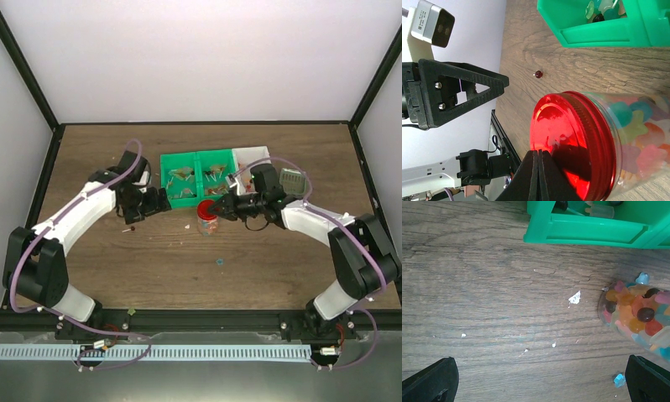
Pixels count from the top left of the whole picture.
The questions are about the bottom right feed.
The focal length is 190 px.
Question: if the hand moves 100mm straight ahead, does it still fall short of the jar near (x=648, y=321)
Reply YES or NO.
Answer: NO

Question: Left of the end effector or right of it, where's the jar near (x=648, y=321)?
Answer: Going by the photo, right.

